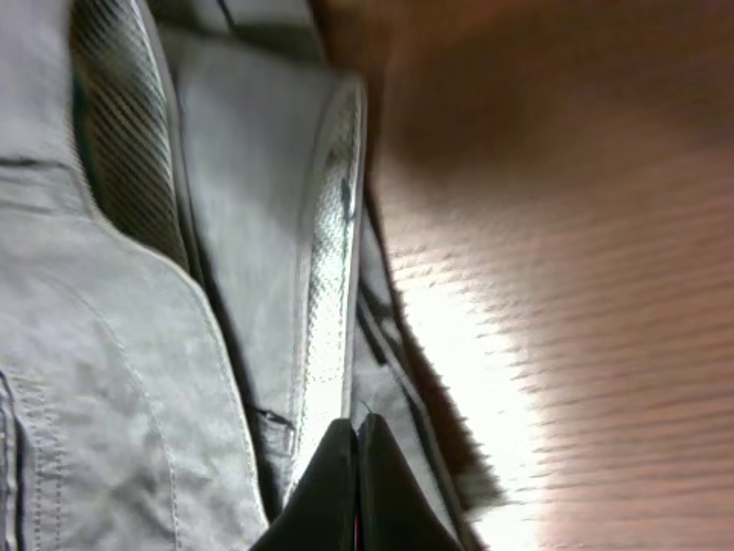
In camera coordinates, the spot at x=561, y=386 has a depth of 0.15 metres.
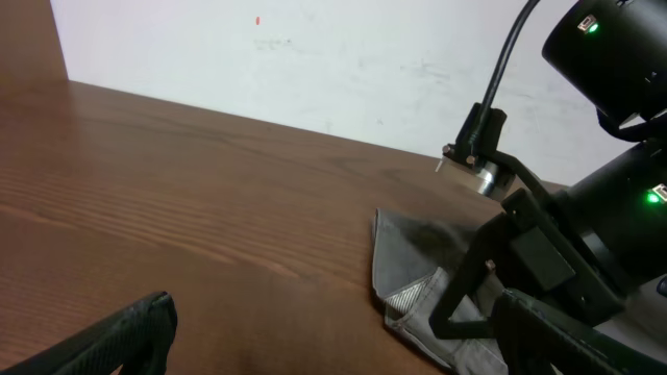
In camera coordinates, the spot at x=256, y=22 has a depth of 0.54 metres.
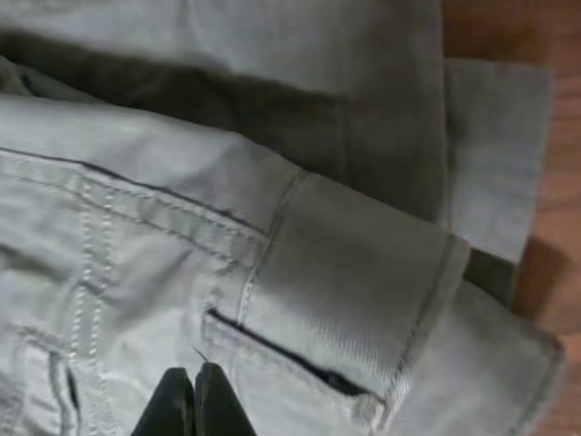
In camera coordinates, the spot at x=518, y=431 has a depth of 0.16 metres.
